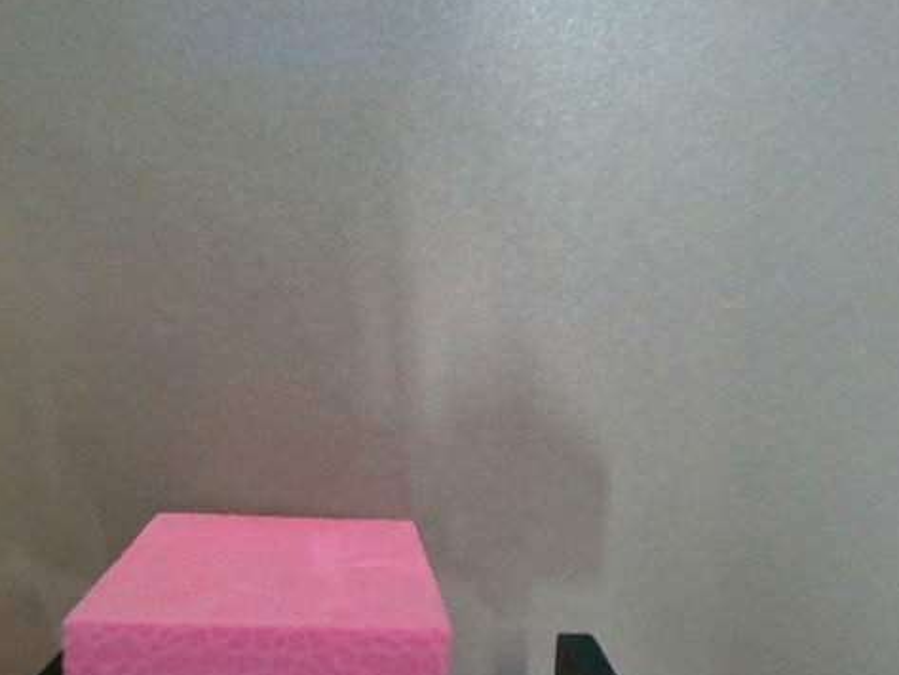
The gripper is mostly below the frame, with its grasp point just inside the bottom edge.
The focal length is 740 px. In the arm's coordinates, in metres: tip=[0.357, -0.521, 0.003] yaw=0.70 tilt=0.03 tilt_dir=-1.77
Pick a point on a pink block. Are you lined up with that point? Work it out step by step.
Pink block: pixel (255, 660)
Going straight down, the gripper lands at: (339, 670)
Gap right in the picture ≈ -0.008 m
Gap up in the picture ≈ 0.026 m
Picture right, in the arm's axes = (cos(yaw), sin(yaw)) = (cos(0.70), sin(0.70)) = (0.765, 0.644)
Picture up, in the arm's axes = (-sin(yaw), cos(yaw)) = (-0.644, 0.765)
Move = gap right × picture right + gap up × picture up = -0.008 × (0.765, 0.644) + 0.026 × (-0.644, 0.765) = (-0.023, 0.015) m
Goal = tip + move = (0.357, -0.521) + (-0.023, 0.015) = (0.334, -0.506) m
Length of the move = √((-0.023)² + 0.015²) = 0.027 m
Lined up (within 0.02 m)? 0.027 ≥ 0.02, so no
